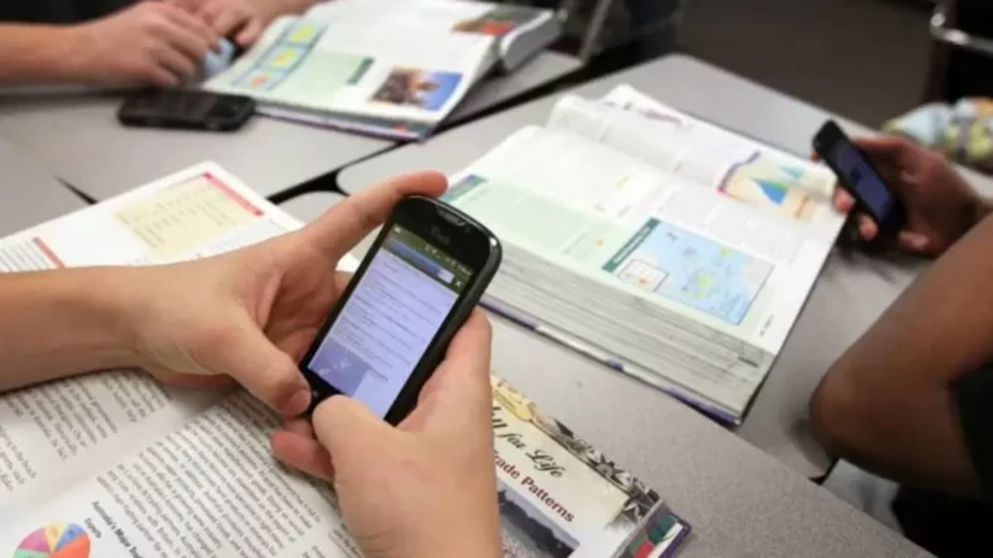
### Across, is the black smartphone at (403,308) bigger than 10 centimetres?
no

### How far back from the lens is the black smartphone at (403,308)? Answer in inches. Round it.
23 inches

